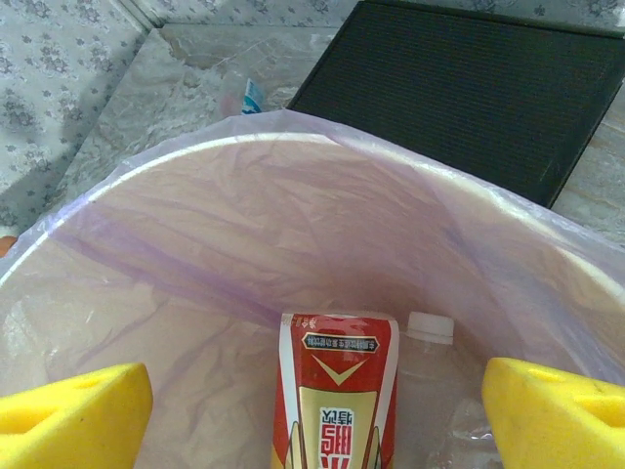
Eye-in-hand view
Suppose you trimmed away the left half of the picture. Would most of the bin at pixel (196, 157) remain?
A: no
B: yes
A
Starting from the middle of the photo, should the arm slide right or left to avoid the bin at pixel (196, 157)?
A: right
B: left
A
